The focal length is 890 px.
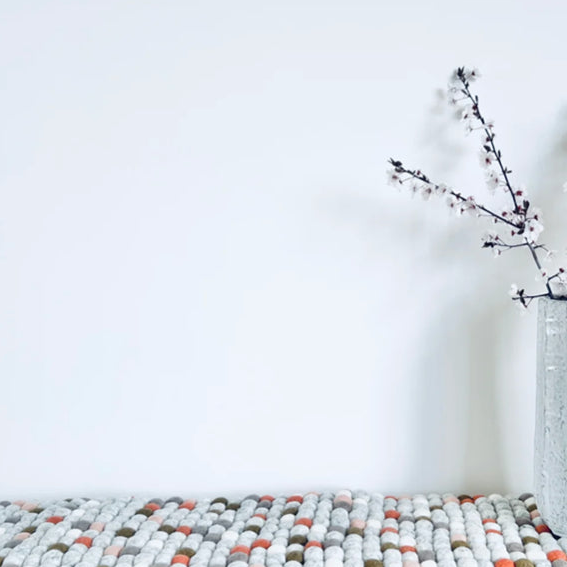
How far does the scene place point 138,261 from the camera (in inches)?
53.4

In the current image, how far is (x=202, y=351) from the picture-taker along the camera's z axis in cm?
137

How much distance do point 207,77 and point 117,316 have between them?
0.39 metres

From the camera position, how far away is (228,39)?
4.38 feet

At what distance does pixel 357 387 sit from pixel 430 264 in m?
0.22

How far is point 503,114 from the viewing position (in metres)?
1.34

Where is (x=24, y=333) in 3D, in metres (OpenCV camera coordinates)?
(-0.40, 0.08, 1.36)

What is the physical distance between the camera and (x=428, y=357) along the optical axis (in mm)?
1365

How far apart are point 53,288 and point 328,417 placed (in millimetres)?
469

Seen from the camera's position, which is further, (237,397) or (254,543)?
(237,397)

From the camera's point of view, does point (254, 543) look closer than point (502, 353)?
Yes

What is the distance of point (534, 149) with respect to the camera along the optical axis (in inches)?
52.7

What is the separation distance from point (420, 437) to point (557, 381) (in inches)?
10.9

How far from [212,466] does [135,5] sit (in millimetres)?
719

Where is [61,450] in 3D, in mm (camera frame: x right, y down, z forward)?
(-348, 262, 1379)

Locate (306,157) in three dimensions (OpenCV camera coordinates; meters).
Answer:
(0.03, -0.19, 1.34)

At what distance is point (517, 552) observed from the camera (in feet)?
3.64

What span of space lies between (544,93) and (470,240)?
0.24m

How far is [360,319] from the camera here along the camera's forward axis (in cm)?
136

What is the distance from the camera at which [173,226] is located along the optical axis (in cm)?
135
